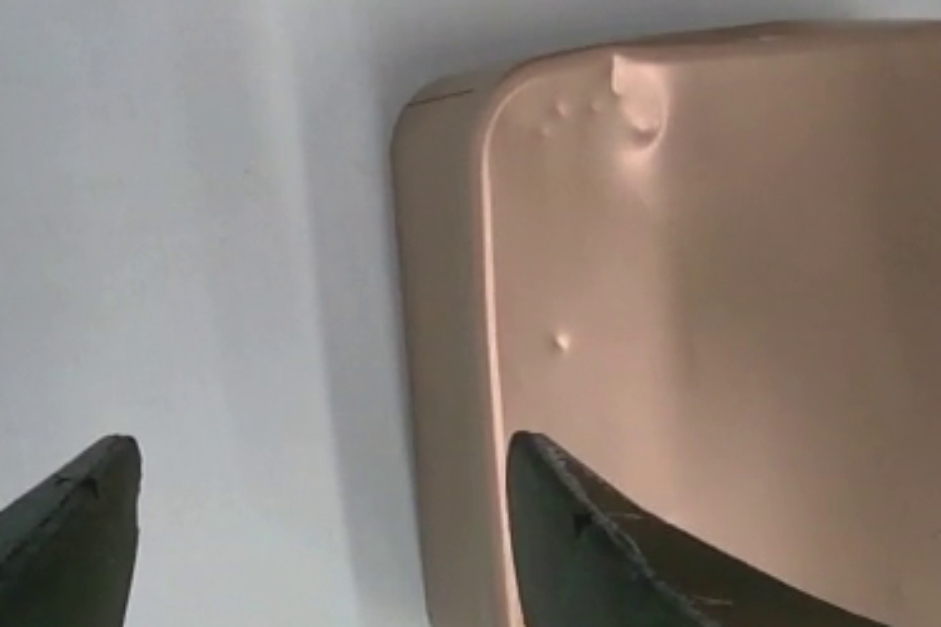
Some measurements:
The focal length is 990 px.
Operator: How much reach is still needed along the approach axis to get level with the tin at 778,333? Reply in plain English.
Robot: The gripper's remaining advance to be level with the tin at 778,333 is 7.9 cm.
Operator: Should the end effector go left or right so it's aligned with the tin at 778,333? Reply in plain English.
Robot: To reach the tin at 778,333, the hand has to go right.
